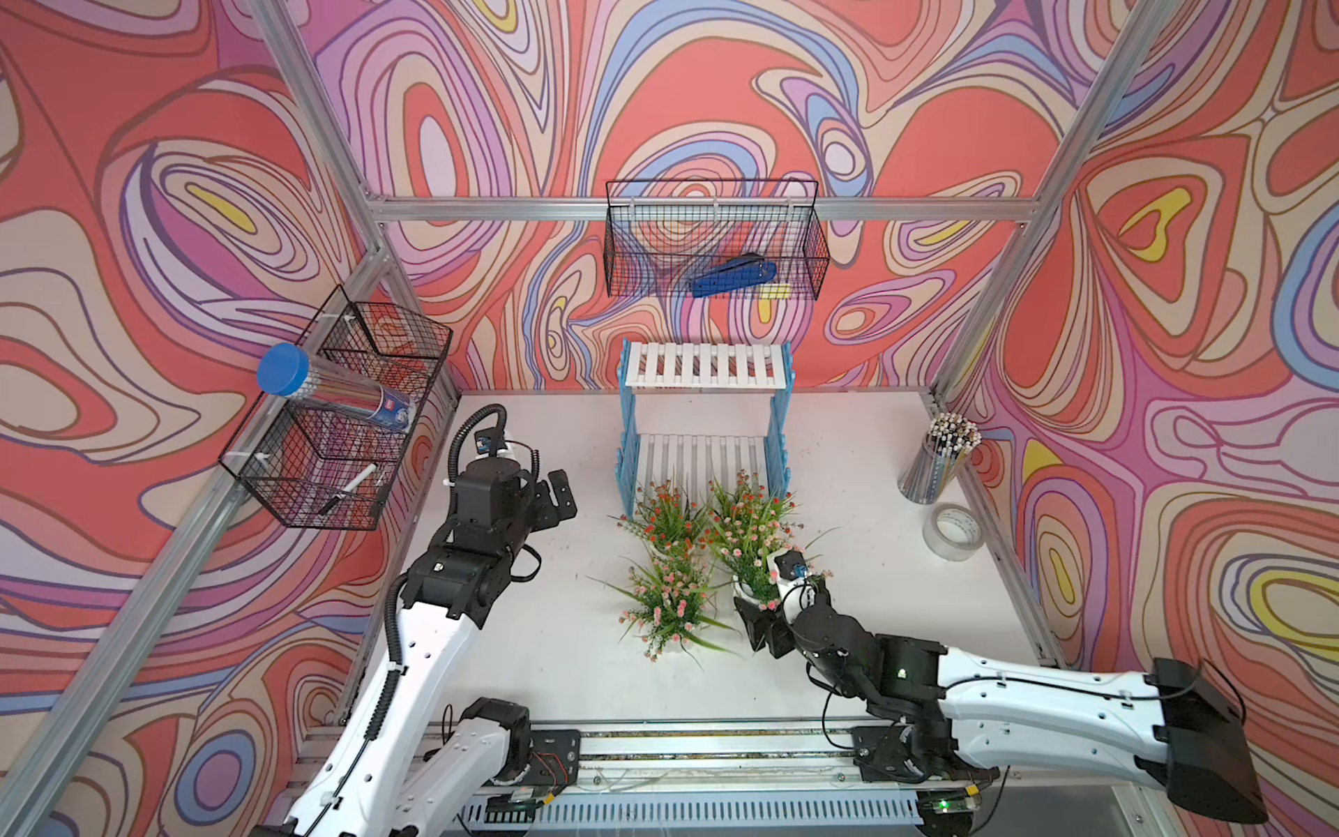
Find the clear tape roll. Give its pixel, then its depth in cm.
(952, 531), 98.5 cm
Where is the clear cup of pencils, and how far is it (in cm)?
(949, 436), 90.0 cm
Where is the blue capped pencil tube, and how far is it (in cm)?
(324, 385), 66.3 cm
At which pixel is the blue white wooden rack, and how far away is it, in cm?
(681, 427), 113.5 cm
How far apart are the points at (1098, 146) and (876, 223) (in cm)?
33.5
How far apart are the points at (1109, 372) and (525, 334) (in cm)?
106.9
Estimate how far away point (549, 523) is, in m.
0.669
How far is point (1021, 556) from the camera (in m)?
0.990
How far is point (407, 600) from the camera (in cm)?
47.9
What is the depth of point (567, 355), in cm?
118.6
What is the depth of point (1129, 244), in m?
0.751
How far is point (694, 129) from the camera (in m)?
0.841
